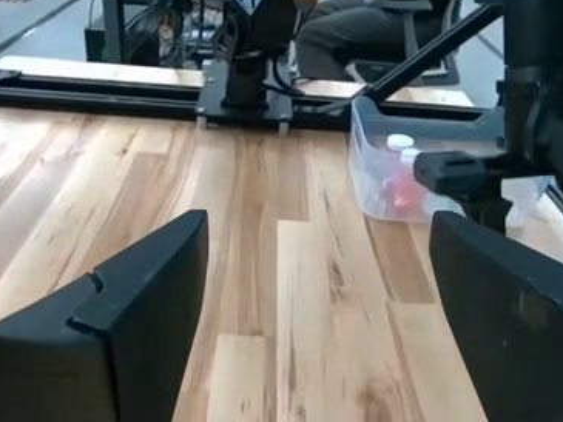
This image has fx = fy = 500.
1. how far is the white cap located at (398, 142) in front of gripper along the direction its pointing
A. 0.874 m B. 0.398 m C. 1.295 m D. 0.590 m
B
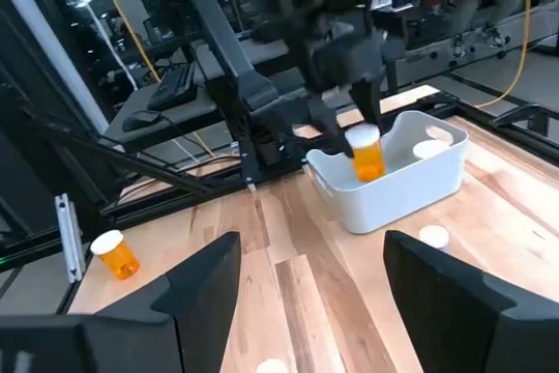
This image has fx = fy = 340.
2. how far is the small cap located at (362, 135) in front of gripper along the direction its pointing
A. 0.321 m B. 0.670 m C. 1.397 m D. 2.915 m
A
